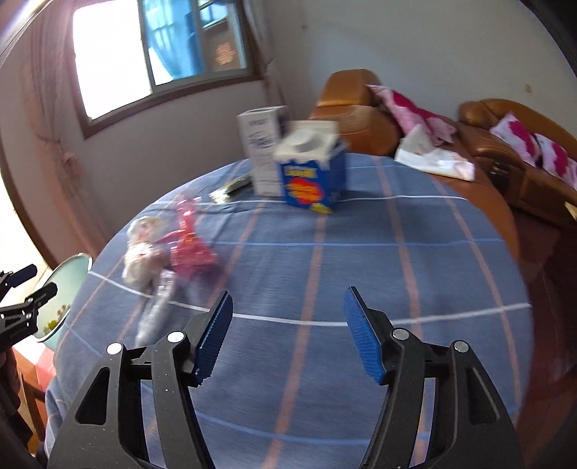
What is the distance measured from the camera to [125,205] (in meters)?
1.12

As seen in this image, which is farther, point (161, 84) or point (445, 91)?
point (445, 91)

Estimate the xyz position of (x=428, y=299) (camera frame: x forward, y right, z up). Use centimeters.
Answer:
(15.5, 12.1, -5.3)

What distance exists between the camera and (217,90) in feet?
5.00

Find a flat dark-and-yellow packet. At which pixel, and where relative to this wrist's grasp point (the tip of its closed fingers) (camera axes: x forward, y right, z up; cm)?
(231, 189), offset (22.1, -9.0, 11.3)

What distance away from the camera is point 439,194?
0.26 meters

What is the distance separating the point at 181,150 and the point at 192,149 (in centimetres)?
11.0

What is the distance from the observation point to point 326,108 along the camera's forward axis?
1041mm

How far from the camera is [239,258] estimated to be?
0.24m

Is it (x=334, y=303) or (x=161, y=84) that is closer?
(x=334, y=303)

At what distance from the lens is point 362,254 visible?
0.21 metres

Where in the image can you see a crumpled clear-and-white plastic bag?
(144, 253)

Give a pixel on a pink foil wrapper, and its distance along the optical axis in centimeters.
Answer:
(191, 249), 22.2 centimeters

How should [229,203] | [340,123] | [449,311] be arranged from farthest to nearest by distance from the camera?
[340,123]
[229,203]
[449,311]

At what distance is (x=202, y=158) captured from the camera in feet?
5.29

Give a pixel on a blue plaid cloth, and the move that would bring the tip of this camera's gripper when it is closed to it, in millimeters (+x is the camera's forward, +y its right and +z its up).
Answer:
(361, 260), offset (79, 73, 14)

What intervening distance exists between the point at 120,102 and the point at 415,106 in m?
1.86

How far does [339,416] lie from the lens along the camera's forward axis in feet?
0.35

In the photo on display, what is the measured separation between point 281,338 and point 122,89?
5.310ft

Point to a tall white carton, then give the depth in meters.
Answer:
[261, 152], 0.292 meters

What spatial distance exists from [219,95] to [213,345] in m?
2.01

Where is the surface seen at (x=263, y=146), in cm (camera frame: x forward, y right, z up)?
(28.6, -3.1, 12.4)
